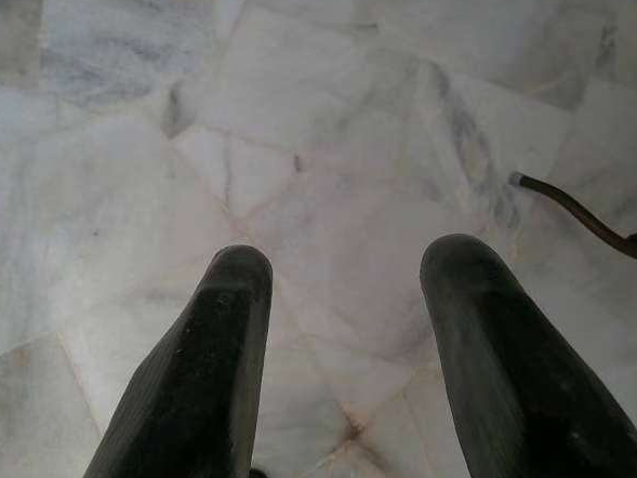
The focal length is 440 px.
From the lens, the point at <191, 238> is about 69.6 centimeters away.
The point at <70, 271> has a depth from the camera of 65.8 centimeters.
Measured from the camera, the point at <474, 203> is 80.3 centimeters away.
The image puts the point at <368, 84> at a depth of 85.0 centimeters.
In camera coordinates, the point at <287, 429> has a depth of 62.9 centimeters.
